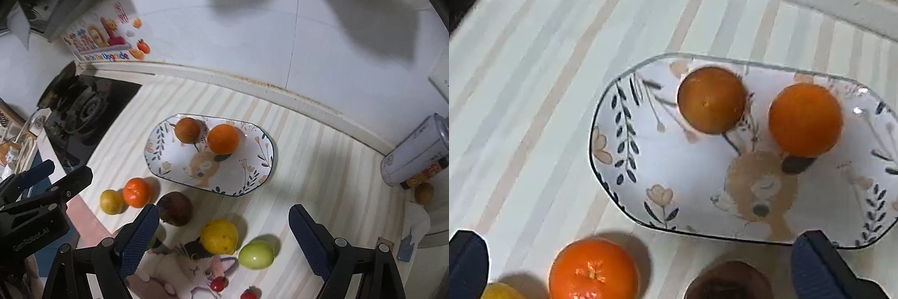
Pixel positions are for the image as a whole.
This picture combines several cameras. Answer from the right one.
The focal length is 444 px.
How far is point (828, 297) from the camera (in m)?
0.090
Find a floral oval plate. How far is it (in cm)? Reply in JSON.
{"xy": [654, 191], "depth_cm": 35.0}
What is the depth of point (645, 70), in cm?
38.8
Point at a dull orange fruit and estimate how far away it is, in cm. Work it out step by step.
Pixel: (711, 101)
Edge pixels: (678, 88), (745, 112)
Apparent size = √((745 - 678)² + (112 - 88)²) = 71 px
True size ≈ 5.7 cm
Distance = focal length × true size / apparent size = 444 × 5.7 / 71 = 35.6 cm
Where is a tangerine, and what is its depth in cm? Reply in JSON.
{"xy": [593, 281], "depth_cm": 28.0}
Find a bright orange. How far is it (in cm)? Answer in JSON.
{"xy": [805, 120], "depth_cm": 32.9}
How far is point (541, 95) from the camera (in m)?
0.408
